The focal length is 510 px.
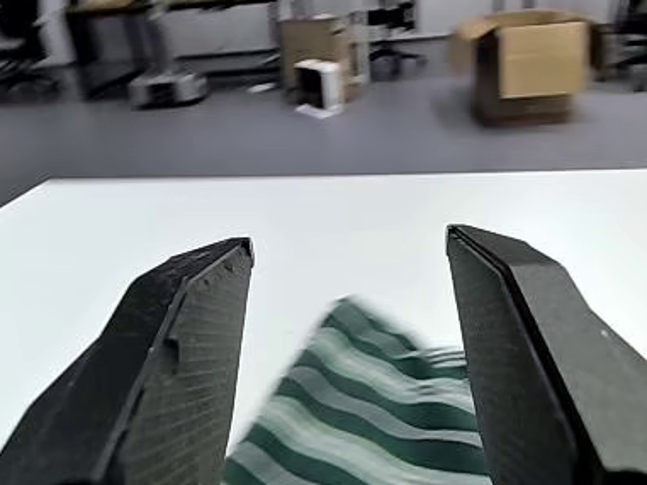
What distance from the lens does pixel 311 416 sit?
0.281 metres

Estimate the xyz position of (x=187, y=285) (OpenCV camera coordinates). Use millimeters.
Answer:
(-19, 6, 72)

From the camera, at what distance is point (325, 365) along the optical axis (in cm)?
31.4

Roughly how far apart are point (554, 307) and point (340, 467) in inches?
8.42

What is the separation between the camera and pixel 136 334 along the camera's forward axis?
0.063m

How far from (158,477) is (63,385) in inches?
0.60

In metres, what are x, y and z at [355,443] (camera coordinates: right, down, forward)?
(0.016, 0.102, 0.264)

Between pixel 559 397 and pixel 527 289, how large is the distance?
0.050 feet

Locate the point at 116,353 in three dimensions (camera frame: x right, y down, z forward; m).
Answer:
(-0.025, 0.013, 0.061)

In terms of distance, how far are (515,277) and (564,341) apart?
11 mm

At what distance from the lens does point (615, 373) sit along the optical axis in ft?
0.193

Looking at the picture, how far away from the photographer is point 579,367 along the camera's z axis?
0.059m

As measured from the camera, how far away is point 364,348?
32.6 cm

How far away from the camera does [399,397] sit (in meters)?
0.289

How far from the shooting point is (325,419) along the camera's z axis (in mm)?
278

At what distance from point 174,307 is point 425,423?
235 mm

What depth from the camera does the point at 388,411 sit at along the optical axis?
28.2cm
